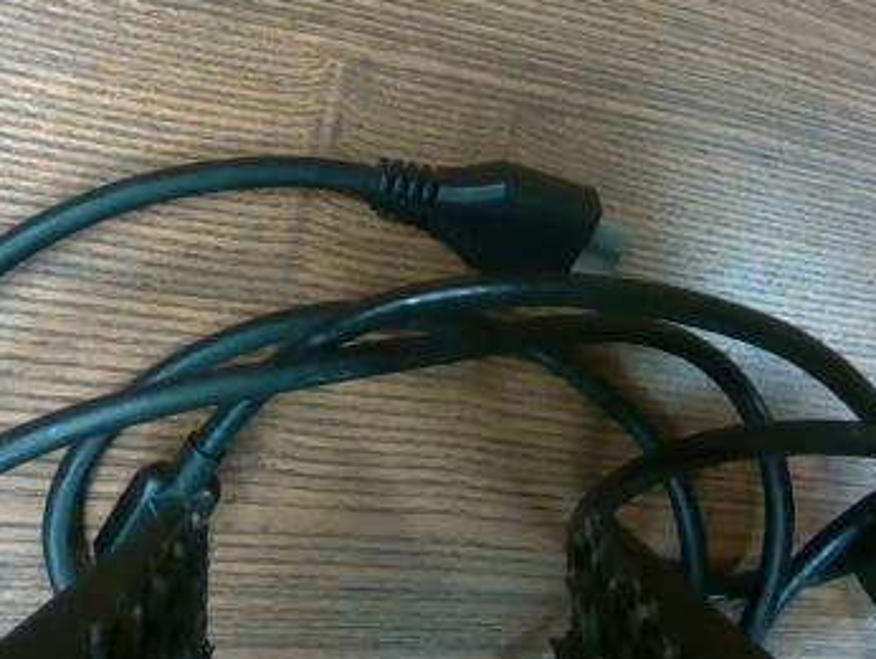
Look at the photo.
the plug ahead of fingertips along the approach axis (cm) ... 7.2
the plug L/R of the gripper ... right
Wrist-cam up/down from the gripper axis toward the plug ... up
